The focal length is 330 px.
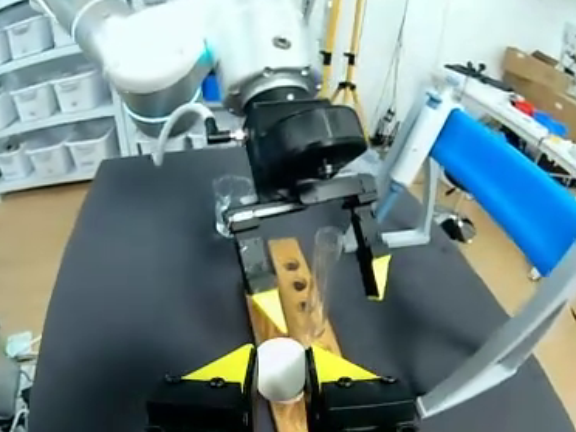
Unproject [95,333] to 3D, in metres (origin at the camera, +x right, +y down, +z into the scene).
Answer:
(-0.255, 0.153, 0.357)

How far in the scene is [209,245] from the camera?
511 mm

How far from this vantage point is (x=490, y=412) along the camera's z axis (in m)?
0.30

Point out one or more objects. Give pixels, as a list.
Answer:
- white stopper [281,367]

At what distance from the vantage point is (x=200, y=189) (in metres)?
0.63

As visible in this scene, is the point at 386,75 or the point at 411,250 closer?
the point at 411,250

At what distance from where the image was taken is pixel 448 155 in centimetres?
34.3

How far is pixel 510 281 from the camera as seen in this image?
5.071 ft

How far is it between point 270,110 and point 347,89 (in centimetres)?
195.1

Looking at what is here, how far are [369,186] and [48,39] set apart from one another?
207.5cm

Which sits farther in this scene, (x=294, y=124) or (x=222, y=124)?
(x=222, y=124)

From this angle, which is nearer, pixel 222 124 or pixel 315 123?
pixel 315 123

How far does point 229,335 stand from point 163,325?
8.9 cm

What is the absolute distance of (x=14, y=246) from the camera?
4.684 feet

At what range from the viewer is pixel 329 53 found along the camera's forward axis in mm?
1647

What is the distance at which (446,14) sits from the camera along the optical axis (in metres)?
2.18

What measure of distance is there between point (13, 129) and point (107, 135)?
69.2cm

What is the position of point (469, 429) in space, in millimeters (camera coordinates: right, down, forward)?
(220, 252, 283)
